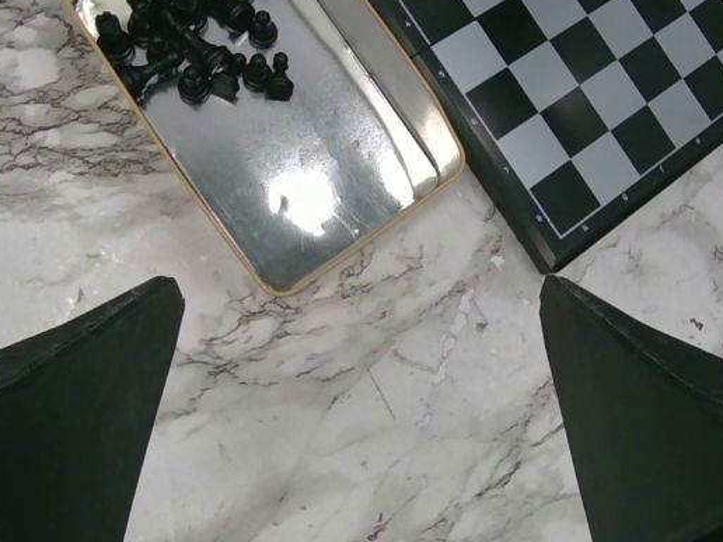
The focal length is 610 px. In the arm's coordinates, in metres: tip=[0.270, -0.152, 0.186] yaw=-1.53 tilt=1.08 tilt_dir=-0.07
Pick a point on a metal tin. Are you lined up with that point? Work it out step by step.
Metal tin: at (306, 170)
Where the gripper would land if it went straight down: (303, 314)
Gap right in the picture ≈ -0.002 m
Gap up in the picture ≈ 0.076 m
Picture right, in the arm's axes = (cos(yaw), sin(yaw)) = (cos(-1.53), sin(-1.53)) = (0.041, -0.999)
Picture up, in the arm's axes = (-sin(yaw), cos(yaw)) = (0.999, 0.041)
Move = gap right × picture right + gap up × picture up = -0.002 × (0.041, -0.999) + 0.076 × (0.999, 0.041) = (0.076, 0.005) m
Goal = tip + move = (0.270, -0.152) + (0.076, 0.005) = (0.346, -0.147) m
Length of the move = √(0.076² + 0.005²) = 0.076 m
Lined up (within 0.02 m)? 0.076 ≥ 0.02, so no
